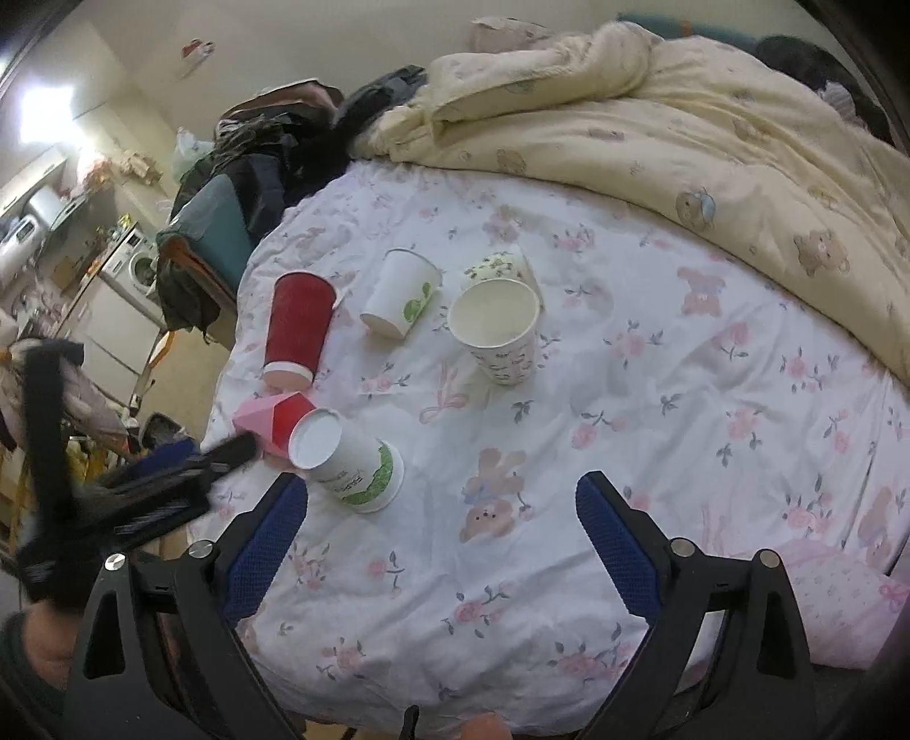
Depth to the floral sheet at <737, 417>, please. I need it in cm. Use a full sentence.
Looking through the camera, the floral sheet at <737, 417> is about 19.5 cm away.
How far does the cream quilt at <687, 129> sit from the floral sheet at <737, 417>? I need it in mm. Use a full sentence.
Going straight from the floral sheet at <737, 417> to the cream quilt at <687, 129> covers 419 mm.
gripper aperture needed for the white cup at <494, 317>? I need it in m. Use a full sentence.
To fit around the white cup at <494, 317>, the fingers should spread 0.066 m.
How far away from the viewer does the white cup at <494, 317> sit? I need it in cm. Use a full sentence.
In camera coordinates, the white cup at <494, 317> has a depth of 27.0 cm.
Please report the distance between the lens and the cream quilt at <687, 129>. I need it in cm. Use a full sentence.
The distance between the lens and the cream quilt at <687, 129> is 30.7 cm.
